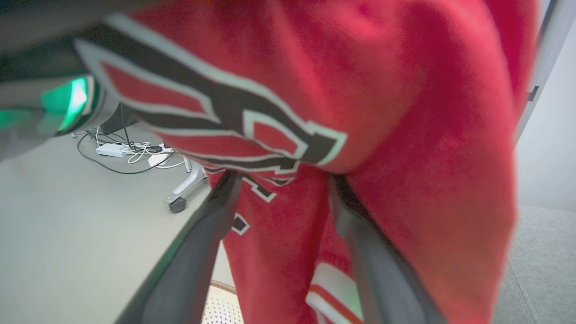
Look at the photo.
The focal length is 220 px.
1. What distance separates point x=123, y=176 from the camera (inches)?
Depth: 43.6 in.
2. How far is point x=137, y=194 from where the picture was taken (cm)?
Around 97.2 cm.
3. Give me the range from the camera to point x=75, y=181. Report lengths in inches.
42.5 in from the camera.
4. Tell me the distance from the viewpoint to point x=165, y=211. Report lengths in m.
I'd estimate 0.872 m.
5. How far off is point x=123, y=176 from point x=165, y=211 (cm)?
They're about 44.2 cm apart.
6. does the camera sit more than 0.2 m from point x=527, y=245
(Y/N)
Y
